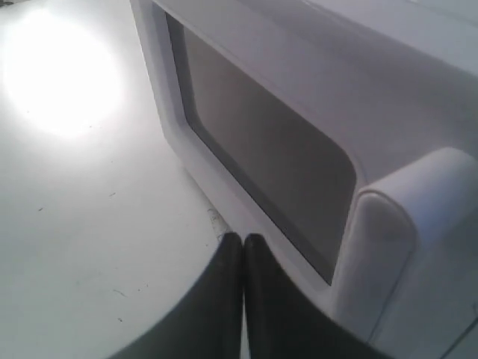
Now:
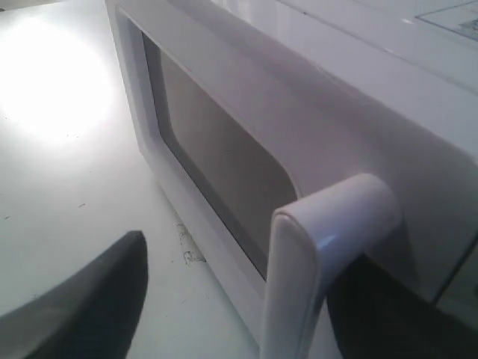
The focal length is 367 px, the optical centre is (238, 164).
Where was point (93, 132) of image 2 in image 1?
[115, 122]
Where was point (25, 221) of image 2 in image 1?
[57, 212]
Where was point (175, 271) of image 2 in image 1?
[210, 255]
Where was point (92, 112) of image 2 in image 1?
[112, 102]
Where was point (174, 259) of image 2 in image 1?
[208, 244]
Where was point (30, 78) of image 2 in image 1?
[46, 70]
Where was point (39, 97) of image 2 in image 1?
[57, 89]
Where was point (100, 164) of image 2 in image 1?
[125, 154]
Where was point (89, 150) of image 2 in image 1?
[112, 140]
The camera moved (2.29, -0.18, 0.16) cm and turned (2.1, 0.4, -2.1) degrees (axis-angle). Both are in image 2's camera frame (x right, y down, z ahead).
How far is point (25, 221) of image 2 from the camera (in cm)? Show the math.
Same point in image 1: (57, 212)
Lens distortion: small
Corrected for the turn = (57, 212) rotated by (-2.1, -0.4, 2.1) degrees = (51, 219)
Parallax in x = 51 − 25 = 26 px
Pixels from centre = 51 − 238 = -187 px
Depth = (focal length × move right − pixels from centre × move ahead) ÷ parallax = (367 × 2.29 − (-187) × 0.16) ÷ 26 = (840.43 − (-29.92)) ÷ 26 = 870.35 ÷ 26 = 33.5 cm
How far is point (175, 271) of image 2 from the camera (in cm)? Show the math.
Same point in image 1: (210, 255)
Lens distortion: small
Corrected for the turn = (210, 255) rotated by (-2.1, -0.4, 2.1) degrees = (204, 268)
Parallax in x = 204 − 175 = 29 px
Pixels from centre = 204 − 238 = -34 px
Depth = (focal length × move right − pixels from centre × move ahead) ÷ parallax = (367 × 2.29 − (-34) × 0.16) ÷ 29 = (840.43 − (-5.44)) ÷ 29 = 845.87 ÷ 29 = 29.2 cm
